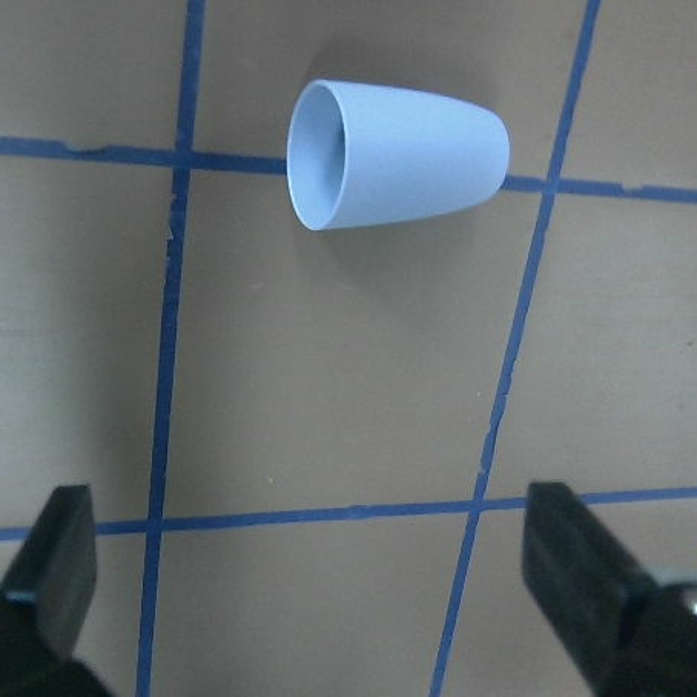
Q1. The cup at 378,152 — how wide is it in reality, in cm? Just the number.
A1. 6.8

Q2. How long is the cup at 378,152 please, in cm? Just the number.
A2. 11.9

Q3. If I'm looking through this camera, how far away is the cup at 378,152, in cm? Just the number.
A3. 35.2

